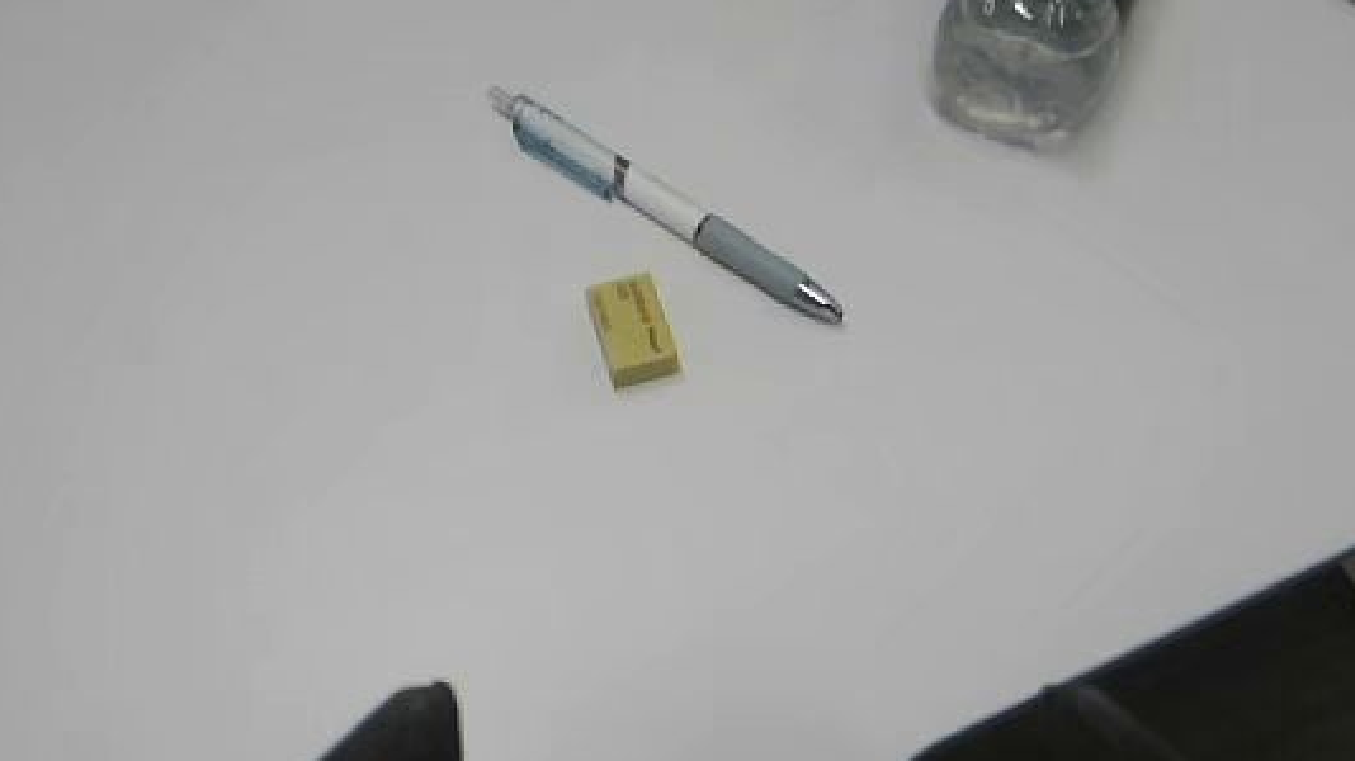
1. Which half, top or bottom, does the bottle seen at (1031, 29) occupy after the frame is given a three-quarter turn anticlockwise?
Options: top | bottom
bottom
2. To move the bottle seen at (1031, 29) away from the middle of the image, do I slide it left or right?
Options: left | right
right
